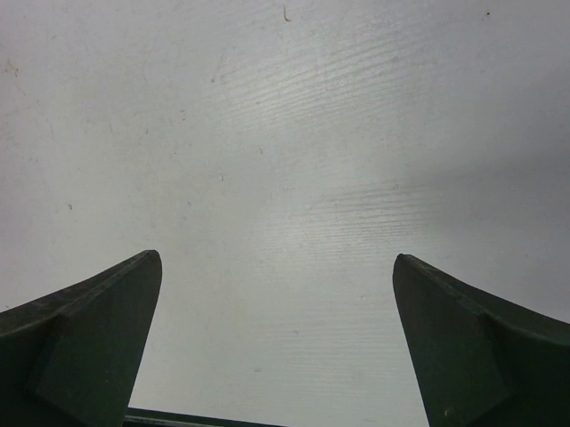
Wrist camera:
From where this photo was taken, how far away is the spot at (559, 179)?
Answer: Around 8.1 inches.
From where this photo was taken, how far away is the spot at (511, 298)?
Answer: Around 9.1 inches.
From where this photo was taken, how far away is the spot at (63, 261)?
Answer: Around 14.4 inches.
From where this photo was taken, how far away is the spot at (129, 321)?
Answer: Around 4.7 inches.
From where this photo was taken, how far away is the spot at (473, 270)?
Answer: Around 9.2 inches.
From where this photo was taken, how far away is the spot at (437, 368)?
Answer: Around 4.3 inches.
